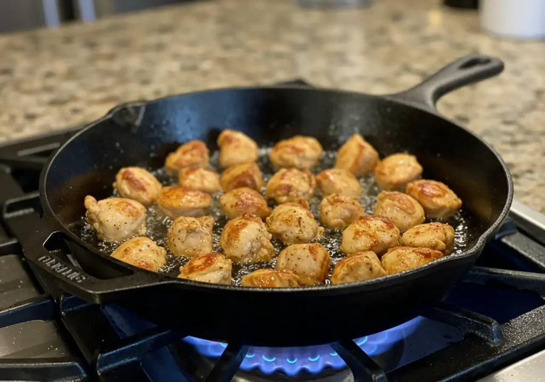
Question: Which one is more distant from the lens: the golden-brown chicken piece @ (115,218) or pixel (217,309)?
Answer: The golden-brown chicken piece @ (115,218).

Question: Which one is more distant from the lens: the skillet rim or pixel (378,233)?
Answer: Pixel (378,233).

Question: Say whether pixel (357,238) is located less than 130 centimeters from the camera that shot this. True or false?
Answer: True.

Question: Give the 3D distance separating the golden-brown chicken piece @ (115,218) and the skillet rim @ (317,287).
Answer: 20 centimeters.

